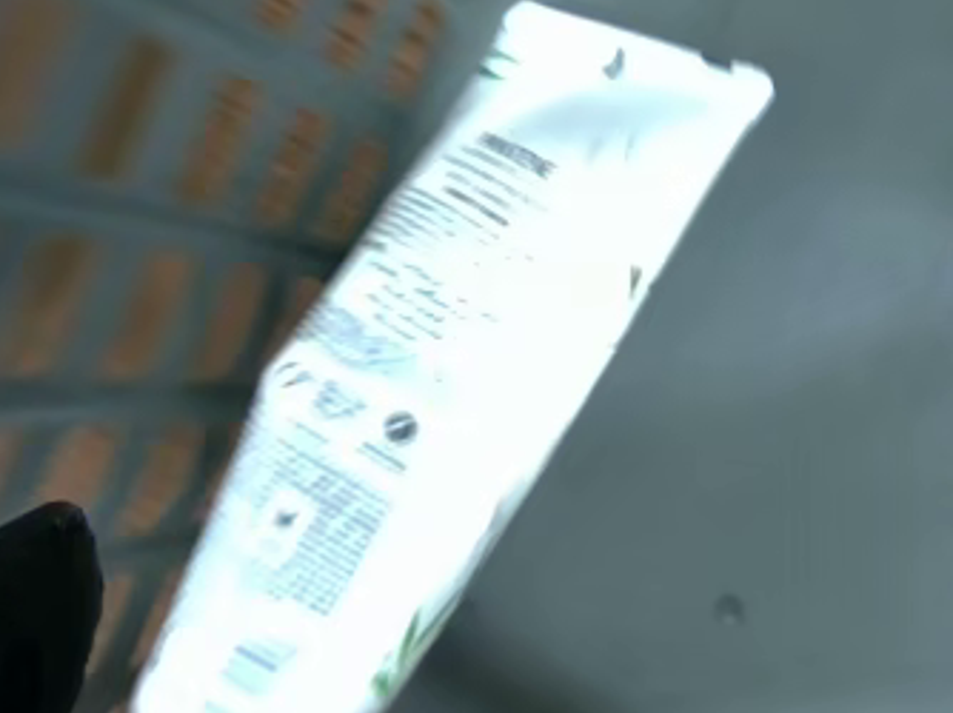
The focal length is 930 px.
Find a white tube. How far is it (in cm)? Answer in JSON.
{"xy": [435, 372], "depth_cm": 19.7}
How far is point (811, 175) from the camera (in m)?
0.218
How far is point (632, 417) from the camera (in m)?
0.223
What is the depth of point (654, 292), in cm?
22.5
